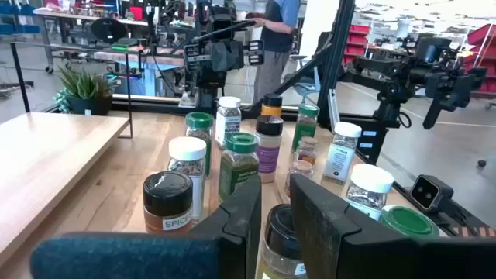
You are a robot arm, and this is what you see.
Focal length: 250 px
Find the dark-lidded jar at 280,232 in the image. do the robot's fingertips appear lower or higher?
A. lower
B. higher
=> B
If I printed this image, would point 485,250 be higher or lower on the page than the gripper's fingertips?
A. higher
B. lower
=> B
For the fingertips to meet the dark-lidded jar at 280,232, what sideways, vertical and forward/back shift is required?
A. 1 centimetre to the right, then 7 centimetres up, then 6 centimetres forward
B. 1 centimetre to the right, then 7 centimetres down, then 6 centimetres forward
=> B
